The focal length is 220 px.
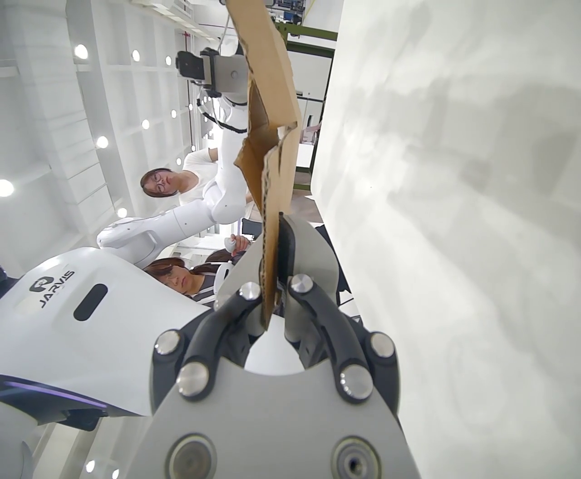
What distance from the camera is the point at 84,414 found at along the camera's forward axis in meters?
0.333

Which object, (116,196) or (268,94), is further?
(116,196)

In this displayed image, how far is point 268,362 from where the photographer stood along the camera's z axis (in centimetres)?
40.1

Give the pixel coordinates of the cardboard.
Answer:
[272,150]

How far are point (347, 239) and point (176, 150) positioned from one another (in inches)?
288.04

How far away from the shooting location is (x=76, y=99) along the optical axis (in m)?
3.515

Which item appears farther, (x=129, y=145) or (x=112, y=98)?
(x=129, y=145)

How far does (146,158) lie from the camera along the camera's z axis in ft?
17.614

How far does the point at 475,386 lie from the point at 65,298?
20.19 inches

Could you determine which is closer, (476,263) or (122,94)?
(476,263)

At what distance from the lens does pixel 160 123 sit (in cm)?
561.0

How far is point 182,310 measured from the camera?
42.9 cm

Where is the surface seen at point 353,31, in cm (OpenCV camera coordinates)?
(15.1, -43.5, 43.6)

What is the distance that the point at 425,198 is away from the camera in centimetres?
22.4

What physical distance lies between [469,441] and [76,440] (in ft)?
16.118

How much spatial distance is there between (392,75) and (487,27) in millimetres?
155

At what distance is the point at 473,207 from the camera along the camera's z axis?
0.168 m

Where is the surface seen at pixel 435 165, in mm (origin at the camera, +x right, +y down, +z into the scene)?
(155, -67, 212)
